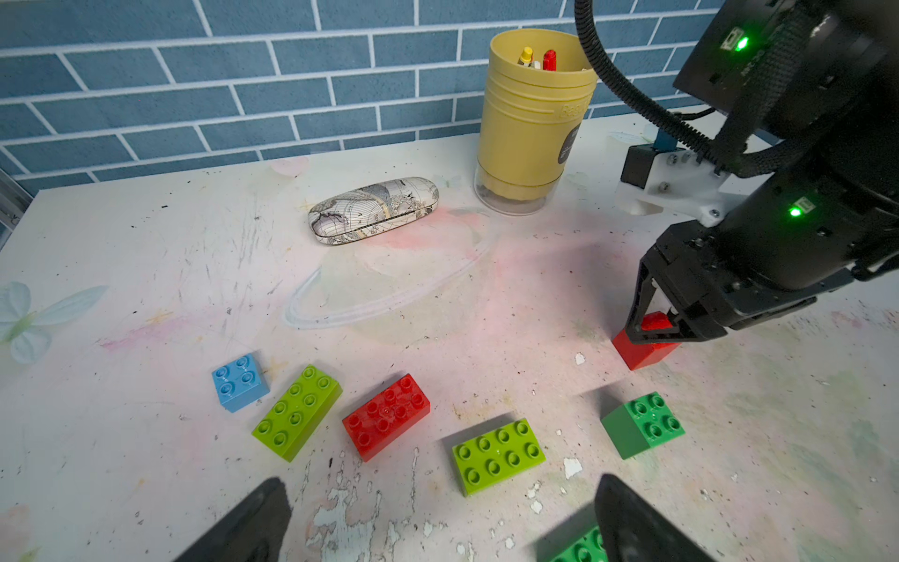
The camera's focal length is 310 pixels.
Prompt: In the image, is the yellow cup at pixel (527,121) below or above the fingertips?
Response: above

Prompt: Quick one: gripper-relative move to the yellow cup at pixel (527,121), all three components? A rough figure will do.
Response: right by 9 cm; up by 10 cm; forward by 30 cm

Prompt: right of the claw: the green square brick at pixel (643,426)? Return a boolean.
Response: true

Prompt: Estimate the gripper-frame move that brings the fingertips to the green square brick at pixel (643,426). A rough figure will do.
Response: right by 15 cm; down by 10 cm; forward by 11 cm

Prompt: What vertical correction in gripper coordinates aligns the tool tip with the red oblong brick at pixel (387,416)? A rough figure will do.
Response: down by 10 cm

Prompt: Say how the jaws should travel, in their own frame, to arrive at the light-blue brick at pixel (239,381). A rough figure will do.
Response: left by 17 cm; down by 9 cm; forward by 14 cm

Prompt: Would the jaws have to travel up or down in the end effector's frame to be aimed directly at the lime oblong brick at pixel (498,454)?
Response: down

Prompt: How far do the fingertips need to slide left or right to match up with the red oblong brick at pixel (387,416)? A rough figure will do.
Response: left by 4 cm

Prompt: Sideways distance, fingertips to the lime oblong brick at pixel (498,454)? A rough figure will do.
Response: right by 4 cm

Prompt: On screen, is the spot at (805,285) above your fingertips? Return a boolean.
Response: true

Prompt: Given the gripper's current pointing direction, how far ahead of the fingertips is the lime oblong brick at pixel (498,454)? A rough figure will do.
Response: 10 cm

